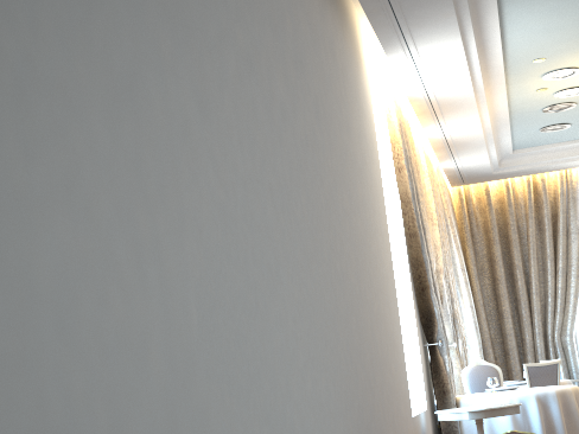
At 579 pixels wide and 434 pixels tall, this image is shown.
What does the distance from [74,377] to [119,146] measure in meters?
0.86

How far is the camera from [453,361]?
13.8m

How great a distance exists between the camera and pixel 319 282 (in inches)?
243

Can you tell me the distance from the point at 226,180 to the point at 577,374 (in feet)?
43.8

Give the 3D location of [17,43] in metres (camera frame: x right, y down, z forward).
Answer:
(-0.69, -0.44, 2.63)

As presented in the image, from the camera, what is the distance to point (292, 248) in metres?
5.56

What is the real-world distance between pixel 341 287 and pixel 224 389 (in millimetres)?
2980

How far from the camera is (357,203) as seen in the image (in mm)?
8186

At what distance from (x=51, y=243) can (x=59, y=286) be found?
11 cm

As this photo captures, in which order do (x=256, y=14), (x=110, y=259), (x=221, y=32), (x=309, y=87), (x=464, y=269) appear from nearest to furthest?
1. (x=110, y=259)
2. (x=221, y=32)
3. (x=256, y=14)
4. (x=309, y=87)
5. (x=464, y=269)

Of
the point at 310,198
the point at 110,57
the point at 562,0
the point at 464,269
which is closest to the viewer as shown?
the point at 110,57

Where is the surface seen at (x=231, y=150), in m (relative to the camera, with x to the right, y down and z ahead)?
(-0.25, -0.29, 4.61)

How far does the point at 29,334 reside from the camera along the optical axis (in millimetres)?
2441

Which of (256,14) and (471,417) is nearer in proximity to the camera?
(256,14)

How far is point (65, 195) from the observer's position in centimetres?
278

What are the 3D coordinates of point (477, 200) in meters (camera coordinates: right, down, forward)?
(3.08, -0.25, 17.70)

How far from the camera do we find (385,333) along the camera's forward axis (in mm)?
8640

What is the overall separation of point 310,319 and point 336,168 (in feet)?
6.22

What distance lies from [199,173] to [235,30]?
119cm

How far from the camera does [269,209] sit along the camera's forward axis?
5.17 metres

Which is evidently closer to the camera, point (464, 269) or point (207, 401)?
point (207, 401)

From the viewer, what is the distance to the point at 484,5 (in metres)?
9.44

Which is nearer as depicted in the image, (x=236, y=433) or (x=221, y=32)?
(x=236, y=433)
